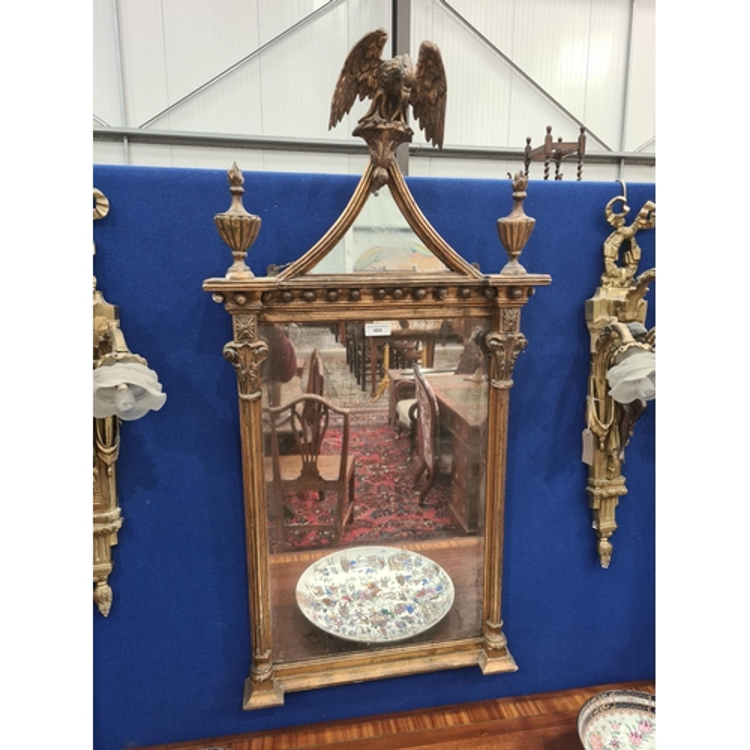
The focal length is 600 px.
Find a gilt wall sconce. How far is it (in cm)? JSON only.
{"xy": [108, 413], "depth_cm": 82.2}
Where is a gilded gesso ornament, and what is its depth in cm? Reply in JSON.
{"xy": [605, 354], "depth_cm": 101.6}
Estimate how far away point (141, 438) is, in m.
0.933
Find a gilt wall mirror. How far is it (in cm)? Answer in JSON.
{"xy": [372, 420], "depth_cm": 95.7}
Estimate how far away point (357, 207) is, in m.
0.872
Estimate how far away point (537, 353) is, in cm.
102.6
